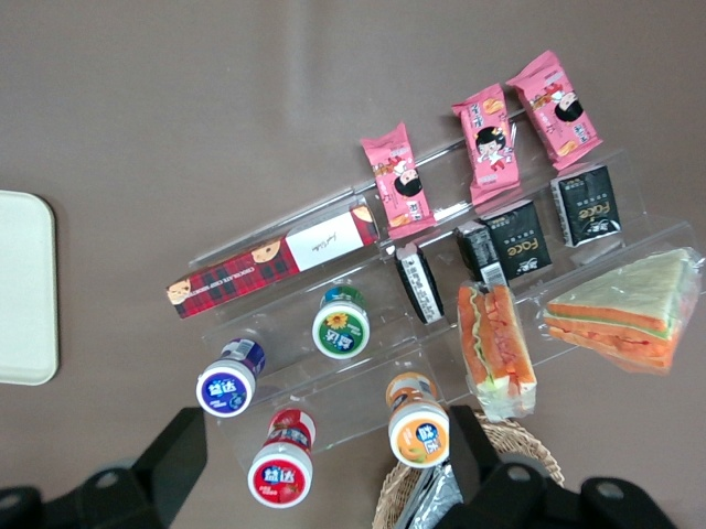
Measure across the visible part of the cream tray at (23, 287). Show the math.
Actual size ≈ 26.8 cm
Edges: (30, 194), (30, 385)
Apparent size = 385 − 194 = 191 px
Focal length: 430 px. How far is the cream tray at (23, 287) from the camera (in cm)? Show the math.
Depth = focal length × actual size ÷ apparent size = 430 × 26.8 ÷ 191 = 60.3 cm
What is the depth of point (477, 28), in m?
0.512
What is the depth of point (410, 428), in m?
0.358
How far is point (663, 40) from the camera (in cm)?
51.5
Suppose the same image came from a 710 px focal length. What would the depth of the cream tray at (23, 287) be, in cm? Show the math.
Depth = focal length × actual size ÷ apparent size = 710 × 26.8 ÷ 191 = 99.6 cm
